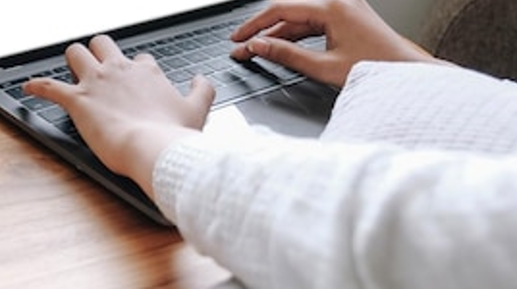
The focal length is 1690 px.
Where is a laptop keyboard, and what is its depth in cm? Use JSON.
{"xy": [176, 70], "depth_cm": 127.0}
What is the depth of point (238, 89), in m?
1.246
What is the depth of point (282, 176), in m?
0.960
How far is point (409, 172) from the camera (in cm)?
91.8
